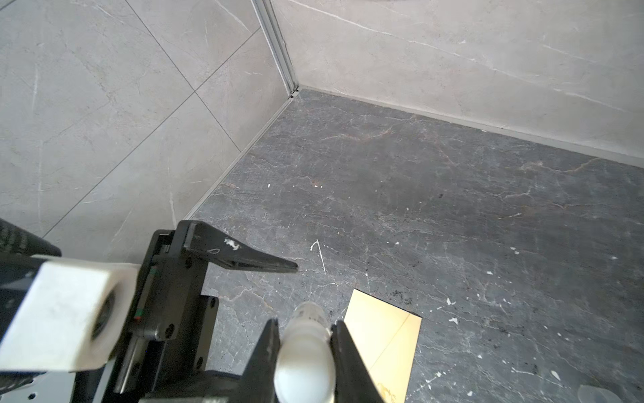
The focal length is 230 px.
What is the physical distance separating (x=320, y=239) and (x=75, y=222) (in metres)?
0.55

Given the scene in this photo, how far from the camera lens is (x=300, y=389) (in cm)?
7.4

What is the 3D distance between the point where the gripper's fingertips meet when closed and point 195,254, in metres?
0.11

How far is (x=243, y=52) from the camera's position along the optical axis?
0.64 meters

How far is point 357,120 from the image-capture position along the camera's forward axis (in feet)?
1.95

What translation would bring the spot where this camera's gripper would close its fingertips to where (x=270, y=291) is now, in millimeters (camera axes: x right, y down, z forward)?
(-73, 115, 352)

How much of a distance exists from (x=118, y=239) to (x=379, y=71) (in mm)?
778

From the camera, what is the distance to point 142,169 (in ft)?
1.86

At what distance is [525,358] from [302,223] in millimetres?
388

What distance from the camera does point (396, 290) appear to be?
37.8 centimetres

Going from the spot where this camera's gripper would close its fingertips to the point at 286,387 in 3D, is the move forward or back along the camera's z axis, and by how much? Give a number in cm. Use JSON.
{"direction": "back", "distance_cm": 2.0}

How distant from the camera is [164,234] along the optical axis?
0.526 feet

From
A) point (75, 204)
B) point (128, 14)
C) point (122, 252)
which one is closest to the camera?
point (128, 14)

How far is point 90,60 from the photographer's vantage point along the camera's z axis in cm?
43.2

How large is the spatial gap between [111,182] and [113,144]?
0.286 feet

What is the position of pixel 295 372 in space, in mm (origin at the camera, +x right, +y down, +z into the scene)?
(-4, 53, 75)

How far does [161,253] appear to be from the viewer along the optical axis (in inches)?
6.12

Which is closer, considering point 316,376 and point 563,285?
point 316,376

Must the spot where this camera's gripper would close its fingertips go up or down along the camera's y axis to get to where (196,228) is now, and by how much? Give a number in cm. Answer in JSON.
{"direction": "up", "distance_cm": 3.3}

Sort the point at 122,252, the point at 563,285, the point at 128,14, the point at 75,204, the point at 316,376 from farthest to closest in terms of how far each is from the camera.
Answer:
the point at 122,252, the point at 75,204, the point at 128,14, the point at 563,285, the point at 316,376

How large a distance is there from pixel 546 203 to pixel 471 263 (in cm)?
15.8

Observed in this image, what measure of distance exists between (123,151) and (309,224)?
459 mm

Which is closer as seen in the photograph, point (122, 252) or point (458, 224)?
point (458, 224)

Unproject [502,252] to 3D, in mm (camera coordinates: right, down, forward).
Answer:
(308, 75, 356)

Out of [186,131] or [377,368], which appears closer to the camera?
[377,368]

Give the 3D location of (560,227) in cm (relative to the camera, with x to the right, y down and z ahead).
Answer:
(39.2, 3.6, 34.8)

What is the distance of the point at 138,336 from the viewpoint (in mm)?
133
